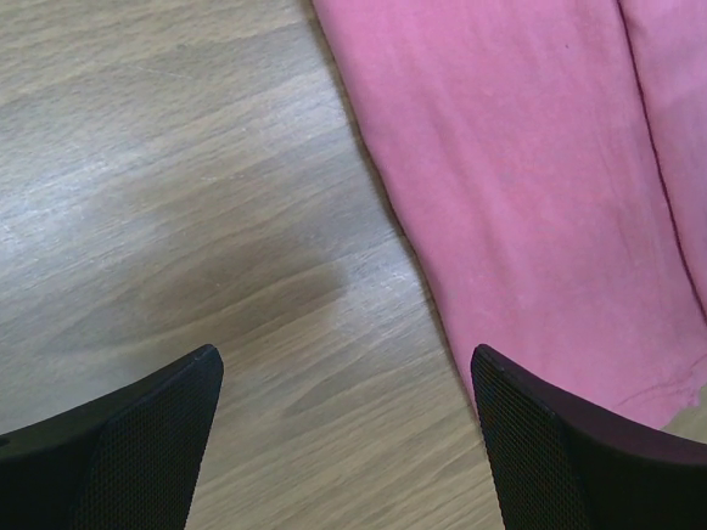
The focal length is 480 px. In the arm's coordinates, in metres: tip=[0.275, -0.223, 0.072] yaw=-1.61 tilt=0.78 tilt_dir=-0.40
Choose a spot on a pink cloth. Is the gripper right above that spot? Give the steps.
Pink cloth: pixel (499, 107)
Where the gripper would land: (304, 319)
Gap right in the image: about 0.089 m
Gap up in the image: about 0.092 m
Image right, in the arm's axes = (cos(yaw), sin(yaw)) = (cos(-1.61), sin(-1.61)) = (-0.039, -0.999)
Image up, in the arm's axes = (-sin(yaw), cos(yaw)) = (0.999, -0.039)
Move = gap right * image right + gap up * image up = 0.089 * (-0.039, -0.999) + 0.092 * (0.999, -0.039) = (0.088, -0.092) m
New position = tip + move = (0.275, -0.223) + (0.088, -0.092) = (0.363, -0.315) m
Length of the move = sqrt(0.088^2 + (-0.092)^2) = 0.127 m
Lined up (within 0.02 m)? 0.127 >= 0.02, so no
